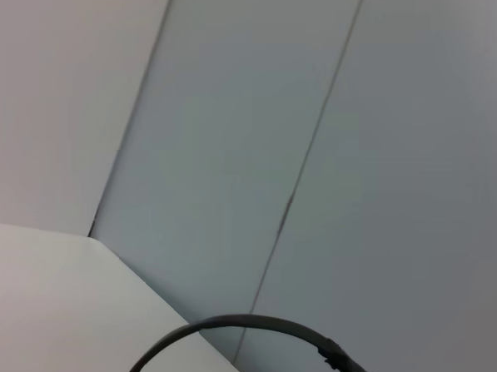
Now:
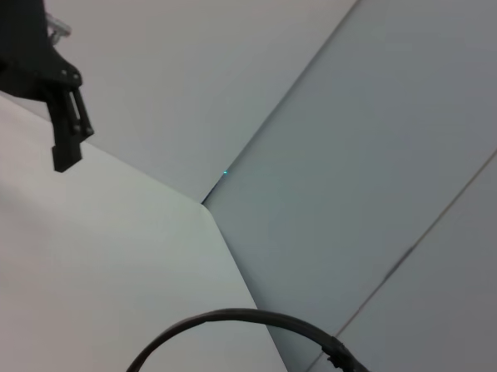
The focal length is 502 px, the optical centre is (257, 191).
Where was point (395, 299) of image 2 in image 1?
[294, 250]
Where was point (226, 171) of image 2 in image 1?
[103, 194]
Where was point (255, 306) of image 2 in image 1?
[178, 313]
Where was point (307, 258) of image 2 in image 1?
[208, 247]
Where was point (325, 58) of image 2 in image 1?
[162, 60]
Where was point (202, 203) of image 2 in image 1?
[89, 235]
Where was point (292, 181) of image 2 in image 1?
[170, 182]
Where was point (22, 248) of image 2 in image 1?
out of view
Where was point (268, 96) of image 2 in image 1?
[120, 111]
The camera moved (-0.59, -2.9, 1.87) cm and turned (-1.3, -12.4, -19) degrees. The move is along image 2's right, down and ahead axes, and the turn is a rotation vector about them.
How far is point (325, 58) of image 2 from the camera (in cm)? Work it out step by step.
Same point in image 1: (162, 60)
Lens distortion: small
Without the rotation = (162, 60) rotated by (1.3, 12.4, 19) degrees = (319, 43)
Parallax in y = 43 - 58 = -15 px
Pixels from centre = 43 - 191 = -148 px
Depth = (focal length * move down - pixels from centre * move ahead) / parallax = (502 * (-2.9) - (-148) * 1.87) / (-15) = (-1455.8 - (-276.76)) / (-15) = -1179.04 / (-15) = 78.6 cm
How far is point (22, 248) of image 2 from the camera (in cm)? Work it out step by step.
Same point in image 1: out of view, so can't triangulate
Depth by eye ~ 44.4 cm
